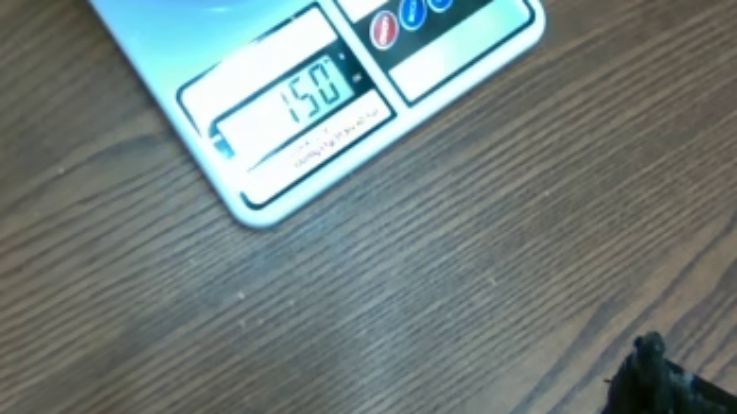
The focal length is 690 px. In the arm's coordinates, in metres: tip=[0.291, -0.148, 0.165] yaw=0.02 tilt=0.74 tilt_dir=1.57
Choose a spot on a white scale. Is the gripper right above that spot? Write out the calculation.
White scale: at (306, 30)
Where the gripper would land: (281, 357)
Error right in the picture ≈ 0.008 m
Error up in the picture ≈ 0.123 m
Picture right, in the arm's axes = (cos(yaw), sin(yaw)) = (cos(0.02), sin(0.02)) = (1.000, 0.020)
Picture up, in the arm's axes = (-sin(yaw), cos(yaw)) = (-0.020, 1.000)
Move = error right × picture right + error up × picture up = 0.008 × (1.000, 0.020) + 0.123 × (-0.020, 1.000) = (0.006, 0.123) m
Target = tip + move = (0.291, -0.148) + (0.006, 0.123) = (0.297, -0.025) m
Length of the move = √(0.006² + 0.123²) = 0.123 m
Lined up (within 0.02 m)? 0.123 ≥ 0.02, so no
